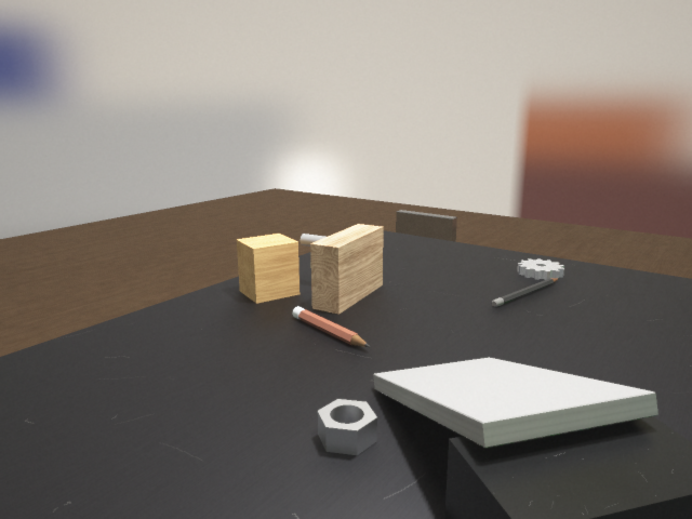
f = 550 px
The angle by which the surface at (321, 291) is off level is 90°.
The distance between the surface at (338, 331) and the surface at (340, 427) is 158 millimetres.
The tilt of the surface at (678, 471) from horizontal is 0°.
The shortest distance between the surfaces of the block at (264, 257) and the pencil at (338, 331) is 55 millimetres.
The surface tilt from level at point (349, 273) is 90°.
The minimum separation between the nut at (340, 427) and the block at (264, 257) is 234 millimetres.
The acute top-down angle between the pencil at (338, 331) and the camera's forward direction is 40°.
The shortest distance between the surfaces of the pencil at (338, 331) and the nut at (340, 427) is 104 millimetres.
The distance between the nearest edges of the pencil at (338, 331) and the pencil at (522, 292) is 159 millimetres.
